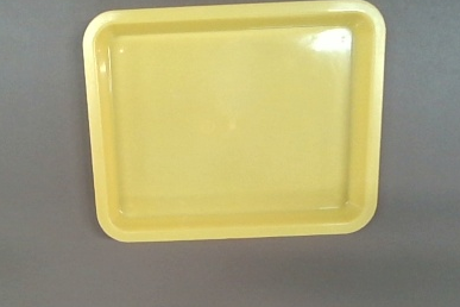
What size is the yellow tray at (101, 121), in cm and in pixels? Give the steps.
True span ≈ 33.3 cm
Opposite edges: (89, 127), (381, 115)
Span in the image = √((381 - 89)² + (127 - 115)²) = 292 px
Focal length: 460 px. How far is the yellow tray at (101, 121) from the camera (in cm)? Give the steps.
Depth = focal length × true span / span in the image = 460 × 33.3 / 292 = 52.5 cm
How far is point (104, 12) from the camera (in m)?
0.524
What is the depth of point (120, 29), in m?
0.516
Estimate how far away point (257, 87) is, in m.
0.540
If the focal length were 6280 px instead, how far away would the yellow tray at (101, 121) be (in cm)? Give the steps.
Depth = focal length × true span / span in the image = 6280 × 33.3 / 292 = 716.2 cm
